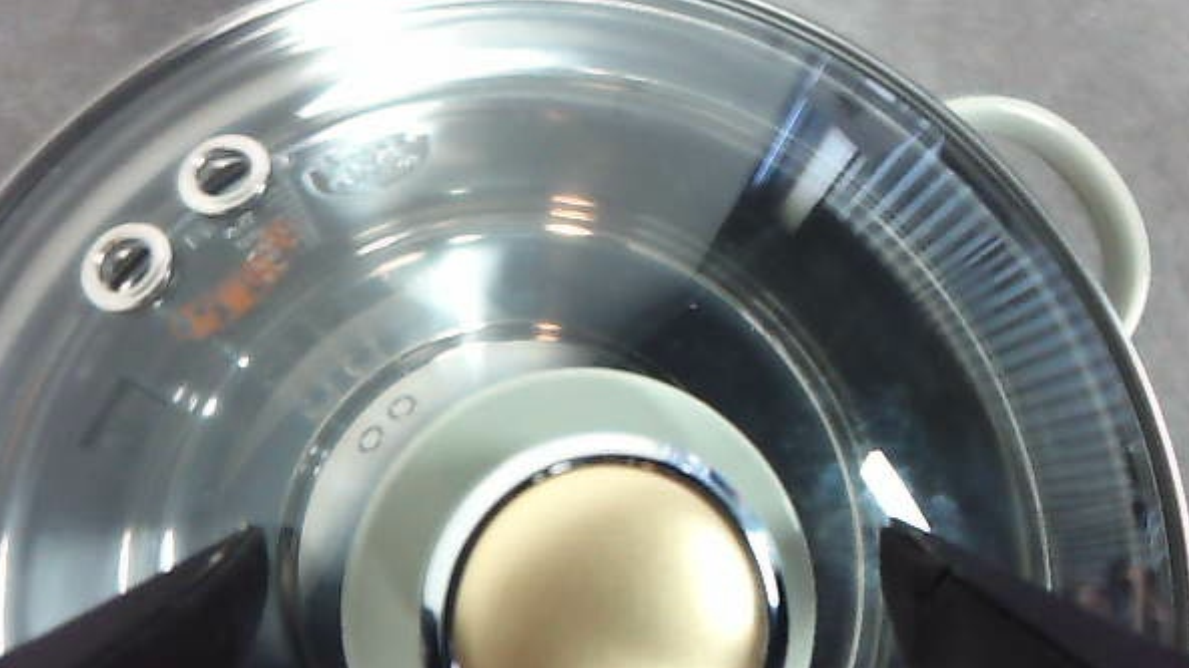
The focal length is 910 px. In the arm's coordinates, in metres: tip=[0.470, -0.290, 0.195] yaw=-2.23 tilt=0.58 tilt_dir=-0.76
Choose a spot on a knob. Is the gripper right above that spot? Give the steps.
Knob: pixel (602, 616)
Going straight down, the gripper lands at: (575, 552)
Gap right in the image ~ 0.003 m
Gap up in the image ~ -0.008 m
Image right, in the arm's axes = (cos(yaw), sin(yaw)) = (cos(-2.23), sin(-2.23)) = (-0.612, -0.790)
Image up, in the arm's axes = (-sin(yaw), cos(yaw)) = (0.790, -0.612)
Move = gap right * image right + gap up * image up = 0.003 * (-0.612, -0.790) + (-0.008) * (0.790, -0.612) = (-0.008, 0.003) m
Goal = tip + move = (0.470, -0.290) + (-0.008, 0.003) = (0.462, -0.287) m
Length of the move = sqrt((-0.008)**2 + 0.003**2) = 0.009 m
Lined up (within 0.02 m)? 0.009 < 0.02, so yes
